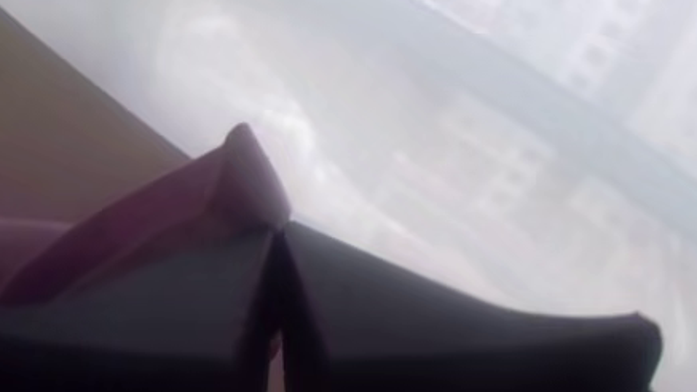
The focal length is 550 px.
Query: What's the range from the camera to the spot at pixel (x=318, y=192)? Give it in centimetres.
Result: 85 cm
Query: I need to know if the spot at pixel (x=251, y=10) is closer than 50 cm to the camera.
Result: Nope
Query: Distance from camera to the spot at pixel (x=56, y=29): does it exceed 200 cm?
Result: Nope
